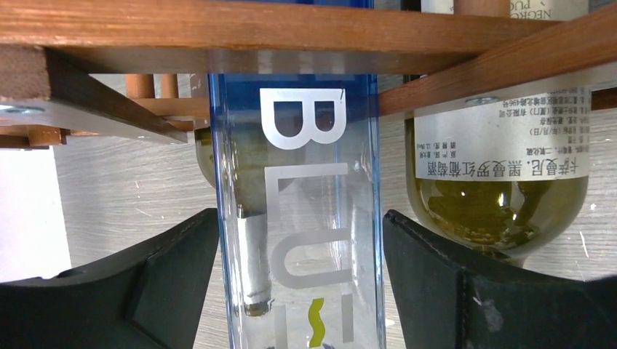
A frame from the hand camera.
To line up with the rack near <502, 58>, the gripper must shift right.
The z-distance from the camera to the rack near <502, 58> is 6.5 cm.
Measured from the fingertips, the labelled wine bottle near <498, 155> is 8.6 cm away.
